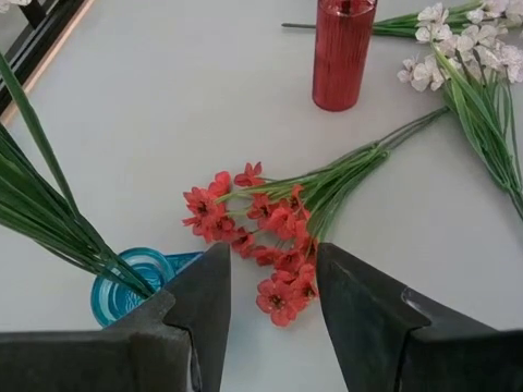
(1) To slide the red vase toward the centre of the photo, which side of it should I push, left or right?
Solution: right
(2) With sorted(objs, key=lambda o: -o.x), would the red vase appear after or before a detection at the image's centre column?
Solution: before
